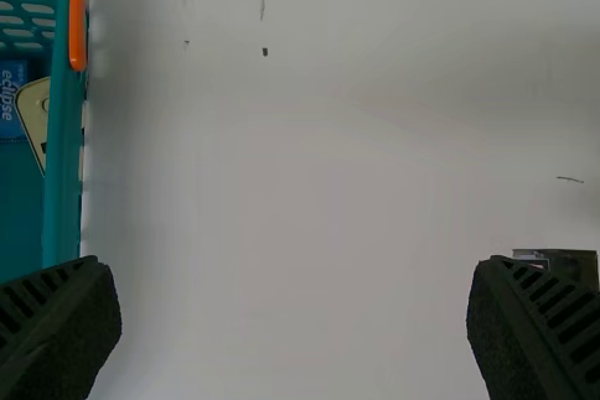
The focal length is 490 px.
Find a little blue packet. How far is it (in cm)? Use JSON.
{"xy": [5, 100], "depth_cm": 44.8}
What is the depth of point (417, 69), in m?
0.376
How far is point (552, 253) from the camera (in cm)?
37.2
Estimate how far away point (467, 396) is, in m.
0.350
